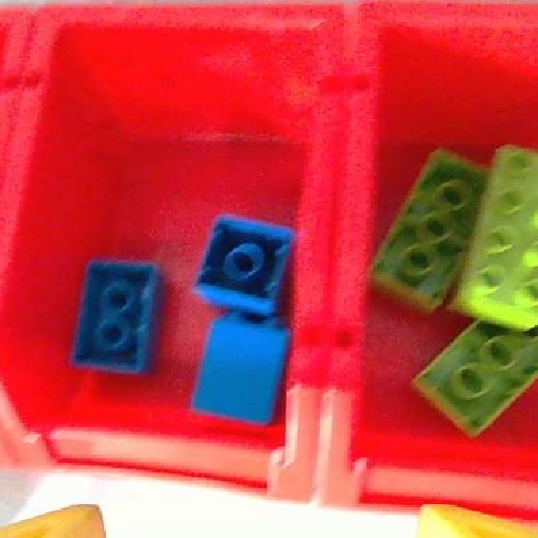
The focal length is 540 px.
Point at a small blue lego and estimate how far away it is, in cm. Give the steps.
Location: (240, 378)
Edges: (231, 417), (254, 318)
Size in the image = sqrt((254 - 231)^2 + (417 - 318)^2) = 102 px
Physical size ≈ 4.1 cm
Distance from the camera = focal length * physical size / size in the image = 540 * 4.1 / 102 = 21.7 cm
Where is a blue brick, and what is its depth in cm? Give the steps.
Location: (117, 325)
Edges: (112, 369), (125, 262)
Size in the image = sqrt((125 - 112)^2 + (369 - 262)^2) = 108 px
Physical size ≈ 4.8 cm
Distance from the camera = focal length * physical size / size in the image = 540 * 4.8 / 108 = 24.0 cm
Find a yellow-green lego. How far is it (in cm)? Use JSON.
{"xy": [518, 247], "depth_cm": 19.5}
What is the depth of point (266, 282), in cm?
21.4
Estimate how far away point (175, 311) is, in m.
0.253
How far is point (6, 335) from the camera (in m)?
0.186
